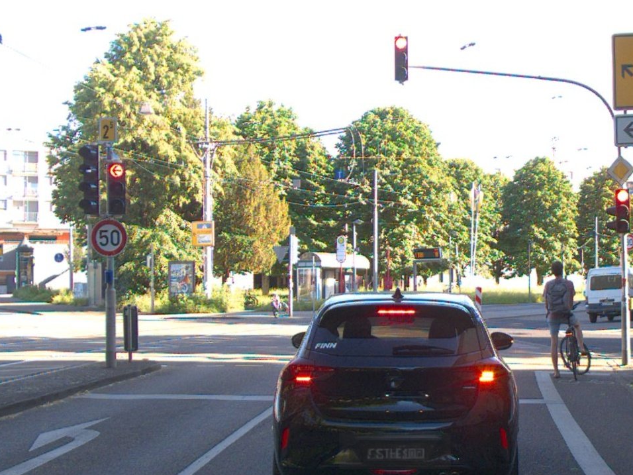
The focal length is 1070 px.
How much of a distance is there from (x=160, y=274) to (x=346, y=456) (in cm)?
5429

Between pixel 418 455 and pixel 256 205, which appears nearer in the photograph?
pixel 418 455

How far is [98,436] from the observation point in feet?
35.6

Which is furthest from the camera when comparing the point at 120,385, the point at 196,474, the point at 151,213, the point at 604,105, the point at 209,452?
the point at 151,213

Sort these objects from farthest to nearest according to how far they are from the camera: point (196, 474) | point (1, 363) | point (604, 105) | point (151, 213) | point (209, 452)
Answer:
point (151, 213), point (1, 363), point (604, 105), point (209, 452), point (196, 474)

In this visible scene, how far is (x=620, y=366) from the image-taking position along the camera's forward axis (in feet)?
65.0

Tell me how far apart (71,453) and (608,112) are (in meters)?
11.1

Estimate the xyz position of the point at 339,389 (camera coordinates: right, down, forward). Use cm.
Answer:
(15, 94, 697)

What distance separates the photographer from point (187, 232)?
206 ft

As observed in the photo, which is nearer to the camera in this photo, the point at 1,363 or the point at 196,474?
the point at 196,474

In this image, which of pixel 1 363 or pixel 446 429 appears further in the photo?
pixel 1 363

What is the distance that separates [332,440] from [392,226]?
69.8 m

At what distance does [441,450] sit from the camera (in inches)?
266

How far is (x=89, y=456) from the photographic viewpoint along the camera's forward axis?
953 cm

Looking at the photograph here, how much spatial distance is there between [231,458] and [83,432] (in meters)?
2.36

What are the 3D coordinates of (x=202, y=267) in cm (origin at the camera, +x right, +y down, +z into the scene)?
(-676, 177, 6521)

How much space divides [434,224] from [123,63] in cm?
2641

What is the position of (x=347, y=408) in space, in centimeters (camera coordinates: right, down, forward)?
(20, 106, 696)

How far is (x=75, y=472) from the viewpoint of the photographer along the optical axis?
873 cm

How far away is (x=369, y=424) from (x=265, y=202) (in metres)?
57.9

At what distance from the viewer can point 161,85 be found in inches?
2344

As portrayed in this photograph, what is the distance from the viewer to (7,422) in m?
11.9

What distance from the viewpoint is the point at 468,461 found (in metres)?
6.78
